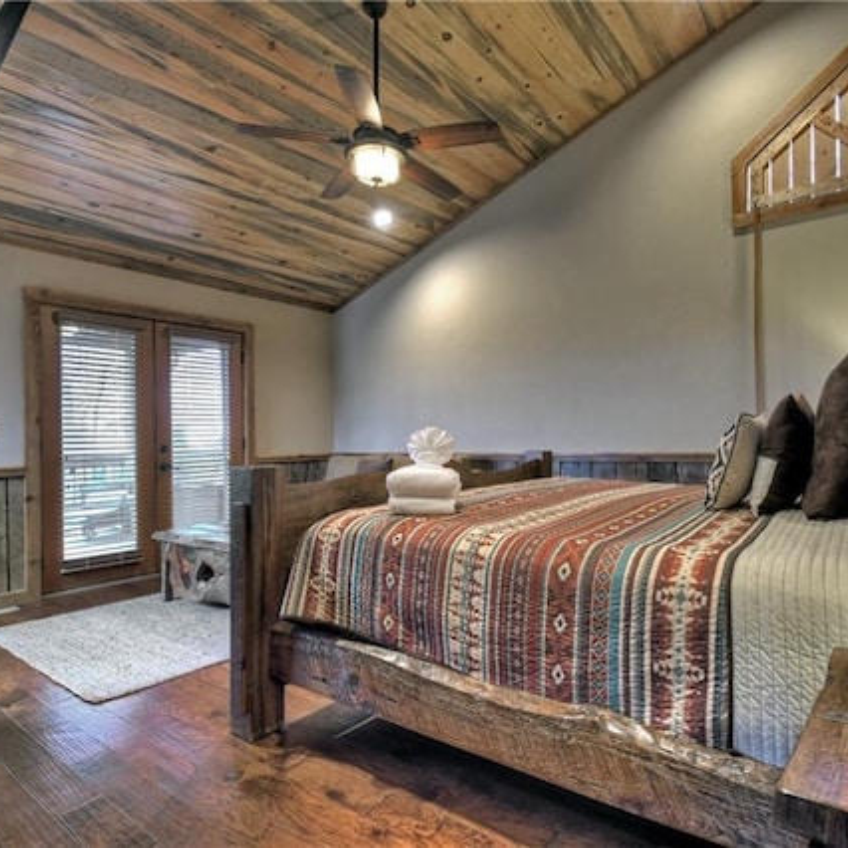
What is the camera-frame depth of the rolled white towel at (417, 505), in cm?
186.8
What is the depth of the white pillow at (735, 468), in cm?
199.9
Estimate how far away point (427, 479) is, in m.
1.879
